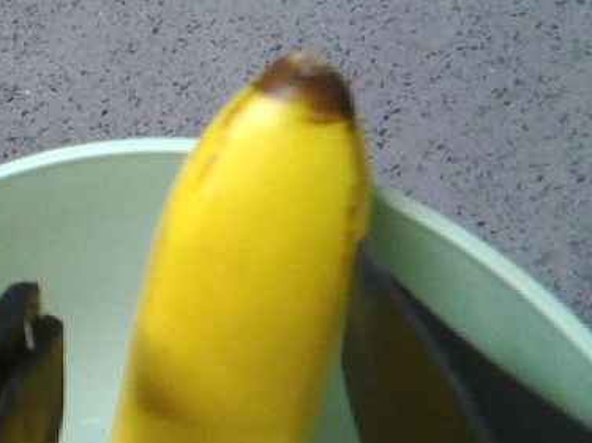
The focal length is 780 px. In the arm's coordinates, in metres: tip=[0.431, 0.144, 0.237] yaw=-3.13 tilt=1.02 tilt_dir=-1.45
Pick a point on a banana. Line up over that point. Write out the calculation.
Banana: at (262, 224)
Spot straight below the gripper: (227, 385)
Error right in the picture: about 0.010 m
Error up in the picture: about 0.019 m
Picture right, in the arm's axes = (cos(yaw), sin(yaw)) = (cos(-3.13), sin(-3.13)) = (-1.000, -0.012)
Picture up, in the arm's axes = (-sin(yaw), cos(yaw)) = (0.012, -1.000)
Move = error right * picture right + error up * picture up = 0.010 * (-1.000, -0.012) + 0.019 * (0.012, -1.000) = (-0.010, -0.019) m
Target = tip + move = (0.431, 0.144) + (-0.010, -0.019) = (0.421, 0.125) m
Distance to move = sqrt((-0.010)^2 + (-0.019)^2) = 0.021 m
Lined up before moving (within 0.02 m)? 0.021 >= 0.02, so no
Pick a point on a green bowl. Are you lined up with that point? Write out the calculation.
Green bowl: at (63, 218)
Spot straight below the gripper: (227, 385)
Error right in the picture: about -0.038 m
Error up in the picture: about 0.045 m
Picture right, in the arm's axes = (cos(yaw), sin(yaw)) = (cos(-3.13), sin(-3.13)) = (-1.000, -0.012)
Picture up, in the arm's axes = (-sin(yaw), cos(yaw)) = (0.012, -1.000)
Move = error right * picture right + error up * picture up = -0.038 * (-1.000, -0.012) + 0.045 * (0.012, -1.000) = (0.039, -0.045) m
Target = tip + move = (0.431, 0.144) + (0.039, -0.045) = (0.470, 0.099) m
Distance to move = sqrt(0.039^2 + (-0.045)^2) = 0.060 m
Lined up (within 0.02 m)? 0.060 >= 0.02, so no
